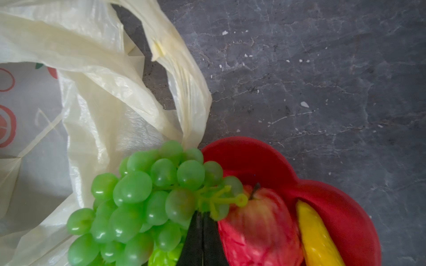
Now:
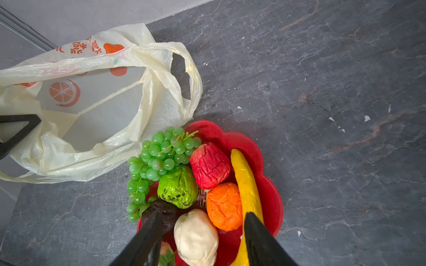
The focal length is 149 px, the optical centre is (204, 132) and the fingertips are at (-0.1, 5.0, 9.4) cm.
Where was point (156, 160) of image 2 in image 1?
[135, 248]
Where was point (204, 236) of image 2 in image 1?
out of view
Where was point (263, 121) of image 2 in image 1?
[347, 142]
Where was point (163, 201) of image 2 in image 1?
out of view
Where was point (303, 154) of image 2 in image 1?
[409, 216]
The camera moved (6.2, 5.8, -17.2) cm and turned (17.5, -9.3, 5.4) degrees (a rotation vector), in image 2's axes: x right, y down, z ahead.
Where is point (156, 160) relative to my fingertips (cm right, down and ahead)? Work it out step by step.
Match in image 1: (135, 248)
Lens distortion: small
Corrected for the turn = (135, 248) rotated by (-17.5, 9.3, -5.4) degrees = (160, 342)
Disparity in y = 342 − 160 = 182 px
Pixels from centre = 342 − 132 = 210 px
Depth = (focal length × move down − pixels from centre × move ahead) ÷ disparity = (149 × 5.8 − 210 × (-17.2)) ÷ 182 = (864.2 − (-3612)) ÷ 182 = 4476.2 ÷ 182 = 24.6 cm
Right of the camera ≈ -7.9 cm
Down from the camera ≈ 4.2 cm
From the fingertips = (right, down, depth) − fingertips = (-7.9, 4.2, 24.6) − (-0.1, 5.0, 9.4) = (-7.8, -0.8, 15.2) cm
Between the fingers? no
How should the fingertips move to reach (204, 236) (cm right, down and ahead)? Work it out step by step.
Match in image 1: out of view, so can't triangulate
Depth ≈ 21.7 cm
Right of the camera ≈ 0.0 cm
Down from the camera ≈ 14.2 cm
From the fingertips = (right, down, depth) − fingertips = (0.0, 14.2, 21.7) − (-0.1, 5.0, 9.4) = (0.1, 9.2, 12.3) cm
Between the fingers? no
